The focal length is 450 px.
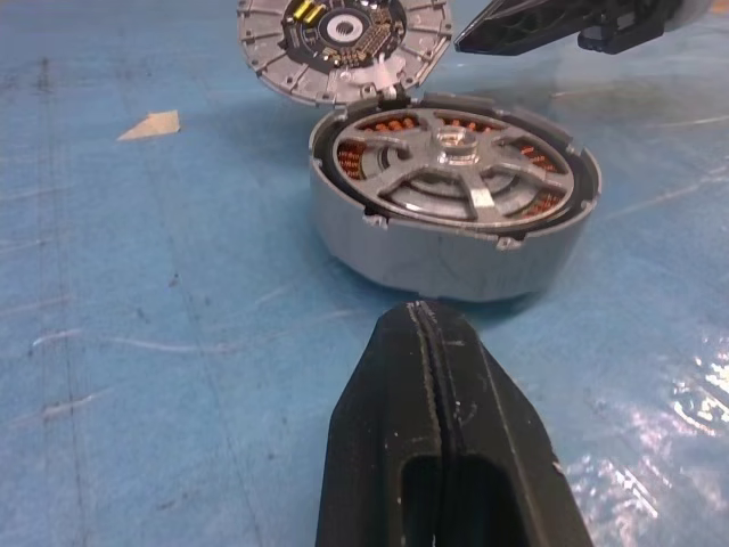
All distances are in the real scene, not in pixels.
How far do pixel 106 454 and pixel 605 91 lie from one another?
331 mm

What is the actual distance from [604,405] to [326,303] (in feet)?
0.278

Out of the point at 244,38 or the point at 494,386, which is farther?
the point at 244,38

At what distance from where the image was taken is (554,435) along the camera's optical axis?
115 millimetres

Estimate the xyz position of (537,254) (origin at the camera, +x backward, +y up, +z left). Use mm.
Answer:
(-129, 6, -49)

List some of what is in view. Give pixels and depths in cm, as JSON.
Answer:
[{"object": "spoked rotor", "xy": [455, 158], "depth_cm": 15.0}]

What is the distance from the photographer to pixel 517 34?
22.6 cm

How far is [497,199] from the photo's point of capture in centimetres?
14.0

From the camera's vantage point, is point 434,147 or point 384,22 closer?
point 434,147

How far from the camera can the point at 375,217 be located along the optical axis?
0.128m

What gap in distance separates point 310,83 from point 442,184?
8.1 cm

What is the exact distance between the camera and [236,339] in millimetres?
131

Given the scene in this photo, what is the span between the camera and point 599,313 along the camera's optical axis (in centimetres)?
14.7

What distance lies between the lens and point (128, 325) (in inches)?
5.21

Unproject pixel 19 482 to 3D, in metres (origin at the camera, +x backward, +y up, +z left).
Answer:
(-0.099, -0.046, 0.078)

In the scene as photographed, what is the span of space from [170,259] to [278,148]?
0.086m

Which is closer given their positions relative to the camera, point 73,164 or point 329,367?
point 329,367

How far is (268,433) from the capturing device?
11.1cm
